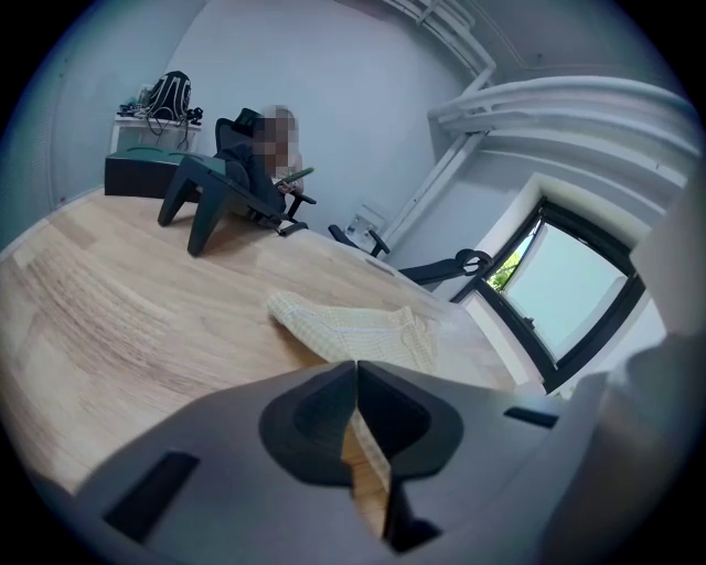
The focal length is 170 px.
Camera-wise, the spot at column 501, row 338 or the spot at column 325, row 166, which is closer? Return JSON. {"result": "spot at column 501, row 338"}
Is the spot at column 391, row 178 located more distant from the camera compared to the spot at column 500, row 323? Return JSON. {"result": true}
What's the depth of the spot at column 363, row 214 in this frame? Use cm. Return JSON. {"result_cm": 176}
Report the point-to-point distance between the spot at column 257, row 137 and the spot at column 501, row 338. Use cm. Return JSON. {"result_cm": 205}
I'd like the distance from the camera to the spot at column 257, row 137. Use cm. Return JSON. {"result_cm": 75}
